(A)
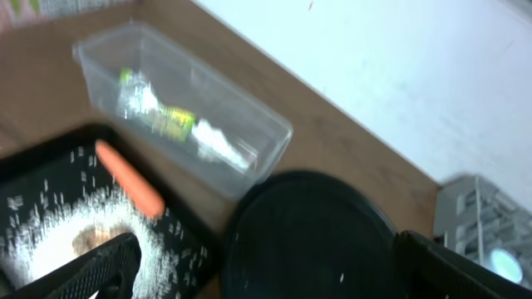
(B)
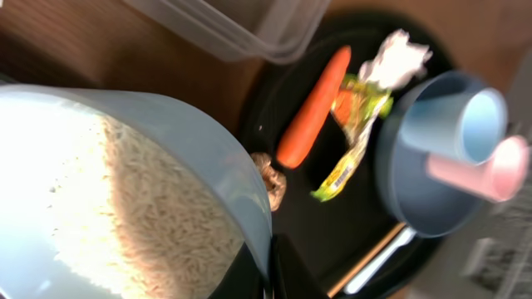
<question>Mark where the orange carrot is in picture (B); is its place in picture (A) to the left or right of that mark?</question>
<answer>left</answer>
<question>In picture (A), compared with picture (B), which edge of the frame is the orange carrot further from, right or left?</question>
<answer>right</answer>
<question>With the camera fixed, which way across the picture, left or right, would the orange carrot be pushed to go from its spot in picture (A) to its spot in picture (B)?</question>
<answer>right</answer>
